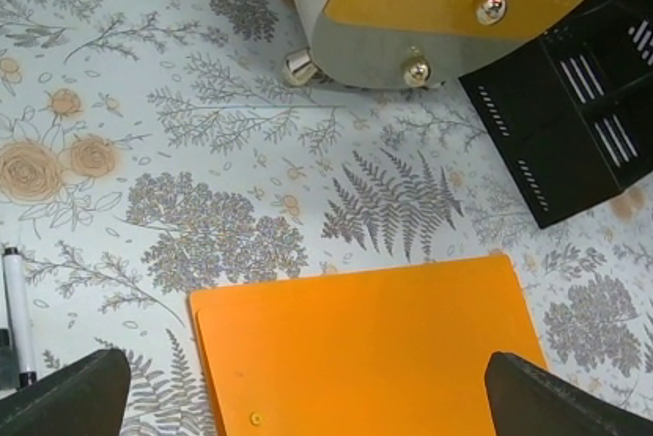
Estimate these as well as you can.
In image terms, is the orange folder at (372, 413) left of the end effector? nope
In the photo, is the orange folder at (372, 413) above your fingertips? nope
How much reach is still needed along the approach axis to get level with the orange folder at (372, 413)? 12.9 centimeters
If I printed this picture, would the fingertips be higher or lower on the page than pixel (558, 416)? higher
